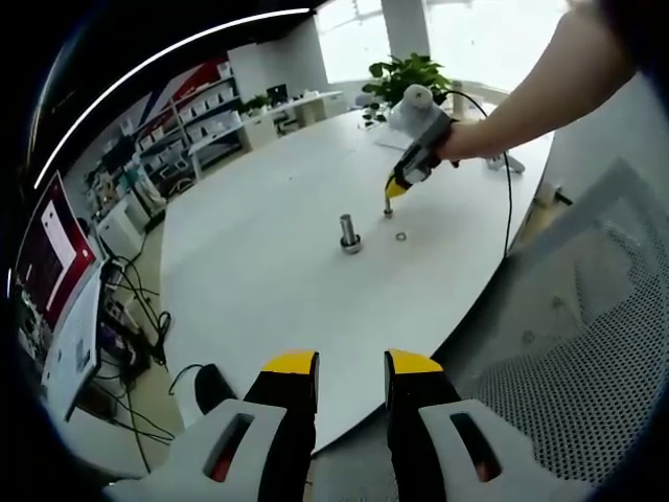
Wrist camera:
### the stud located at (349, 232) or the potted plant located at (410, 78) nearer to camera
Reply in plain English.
Between the stud located at (349, 232) and the potted plant located at (410, 78), the one that comes first in depth is the stud.

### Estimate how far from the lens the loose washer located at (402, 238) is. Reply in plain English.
From where the picture was taken, the loose washer located at (402, 238) is about 38.3 cm away.

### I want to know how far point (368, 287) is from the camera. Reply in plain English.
From the lens, point (368, 287) is about 32.9 cm away.

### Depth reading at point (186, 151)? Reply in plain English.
Measured from the camera, point (186, 151) is 372.4 cm away.

